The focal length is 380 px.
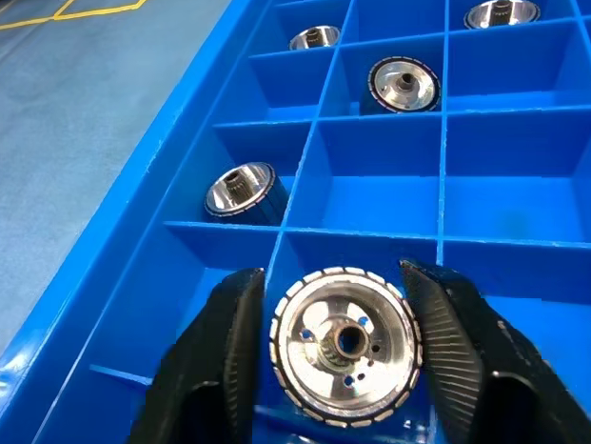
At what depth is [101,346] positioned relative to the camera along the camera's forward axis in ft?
0.388

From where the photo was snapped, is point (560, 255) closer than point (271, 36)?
Yes

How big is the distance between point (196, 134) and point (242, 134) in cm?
2.2

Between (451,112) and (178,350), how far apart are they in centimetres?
13.6

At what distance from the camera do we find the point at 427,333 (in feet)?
0.297

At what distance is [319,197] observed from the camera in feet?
0.572

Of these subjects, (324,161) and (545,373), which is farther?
(324,161)

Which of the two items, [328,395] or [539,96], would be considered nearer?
[328,395]

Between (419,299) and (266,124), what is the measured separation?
0.113 m

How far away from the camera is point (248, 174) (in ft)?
0.564

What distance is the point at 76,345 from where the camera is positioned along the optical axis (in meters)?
0.112

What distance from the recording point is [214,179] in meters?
0.181

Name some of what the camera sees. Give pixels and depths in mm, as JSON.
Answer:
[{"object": "metal roller", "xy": [344, 351], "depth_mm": 95}]

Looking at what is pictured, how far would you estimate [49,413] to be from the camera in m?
0.103

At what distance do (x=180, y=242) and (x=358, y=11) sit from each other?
167mm

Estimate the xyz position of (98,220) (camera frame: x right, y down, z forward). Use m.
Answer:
(-0.070, 0.000, 0.133)

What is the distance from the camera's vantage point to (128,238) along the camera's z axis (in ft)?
0.438

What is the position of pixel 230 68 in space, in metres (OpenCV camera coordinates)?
(-0.034, -0.082, 0.201)
